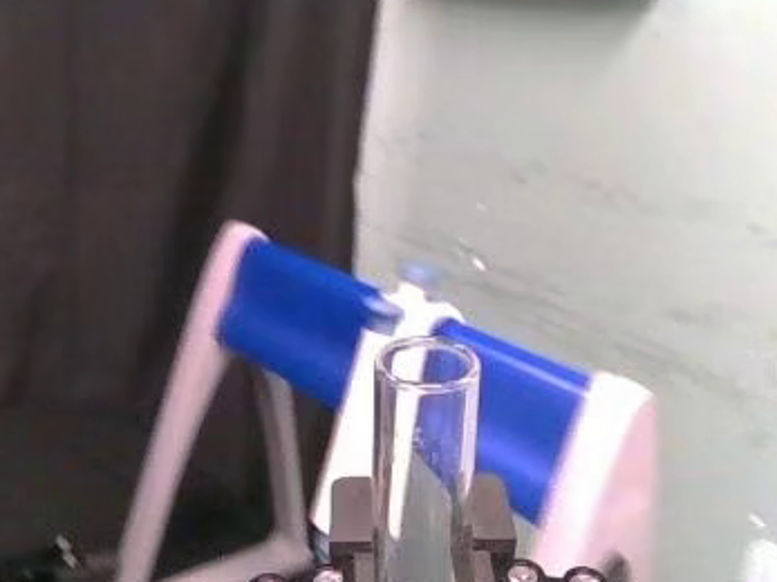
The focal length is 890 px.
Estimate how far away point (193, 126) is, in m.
0.896
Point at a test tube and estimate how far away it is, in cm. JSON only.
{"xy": [413, 493], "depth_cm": 13.7}
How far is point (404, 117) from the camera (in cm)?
96.6
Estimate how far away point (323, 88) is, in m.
0.934
